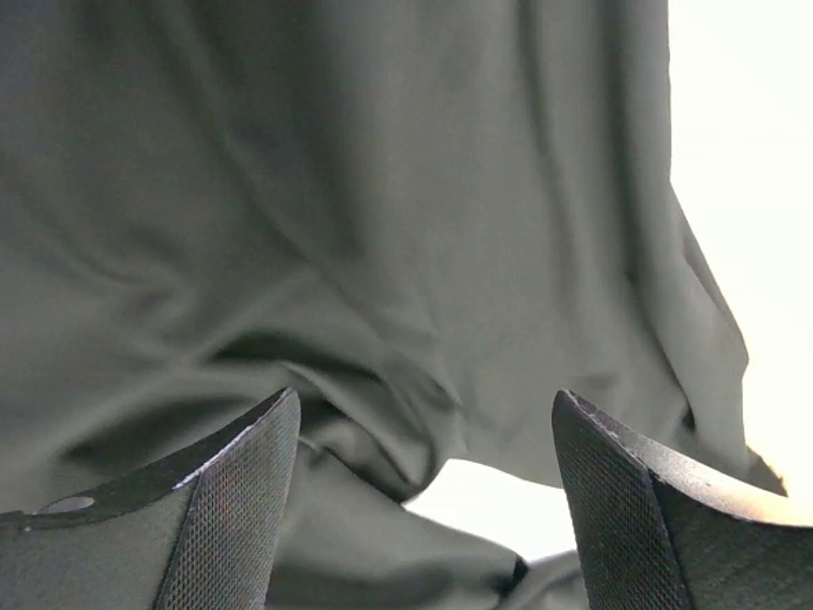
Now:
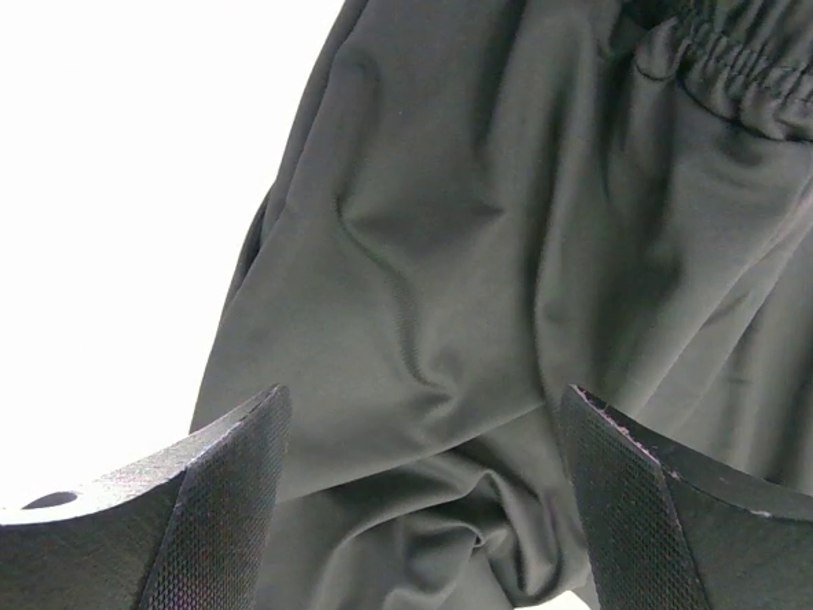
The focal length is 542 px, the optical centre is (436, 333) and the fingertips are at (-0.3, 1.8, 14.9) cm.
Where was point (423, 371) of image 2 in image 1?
[107, 265]
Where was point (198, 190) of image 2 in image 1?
out of view
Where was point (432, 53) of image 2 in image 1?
out of view
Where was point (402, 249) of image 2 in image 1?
out of view
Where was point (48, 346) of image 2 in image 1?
out of view
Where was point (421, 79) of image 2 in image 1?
out of view
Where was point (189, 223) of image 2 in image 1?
out of view
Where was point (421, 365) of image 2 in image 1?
[103, 259]
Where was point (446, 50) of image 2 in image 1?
out of view
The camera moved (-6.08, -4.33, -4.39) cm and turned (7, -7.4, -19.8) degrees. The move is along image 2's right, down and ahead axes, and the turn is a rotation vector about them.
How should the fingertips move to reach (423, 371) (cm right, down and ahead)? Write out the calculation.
In image 1: (107, 265)
Lens distortion: small
Without the rotation = (107, 265) rotated by (-7, 7.4, 19.8) degrees = (227, 245)
Parallax in x = 227 - 423 = -196 px
Pixels from centre = 227 - 436 = -209 px
Depth = (focal length * move right - pixels from centre * move ahead) / parallax = (542 * (-6.08) - (-209) * (-4.39)) / (-196) = (-3295.36 - 917.51) / (-196) = -4212.87 / (-196) = 21.5 cm
Right of the camera = (x - centre x) * depth / focal length = (423 - 436) * 21.5 / 542 = -0.5 cm
Down from the camera = (y - centre y) * depth / focal length = (371 - 333) * 21.5 / 542 = 1.5 cm
Offset = (right, down, depth) - fingertips = (-0.5, 1.5, 21.5) - (-0.3, 1.8, 14.9) = (-0.2, -0.3, 6.6) cm
Between the fingers? no
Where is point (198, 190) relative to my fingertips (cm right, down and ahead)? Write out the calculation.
In image 1: out of view, so can't triangulate
Estimated depth ~ 17.4 cm
Right of the camera = (x - centre x) * depth / focal length = (198 - 436) * 17.4 / 542 = -7.6 cm
Down from the camera = (y - centre y) * depth / focal length = (190 - 333) * 17.4 / 542 = -4.6 cm
Offset = (right, down, depth) - fingertips = (-7.6, -4.6, 17.4) - (-0.3, 1.8, 14.9) = (-7.3, -6.4, 2.5) cm
Between the fingers? no
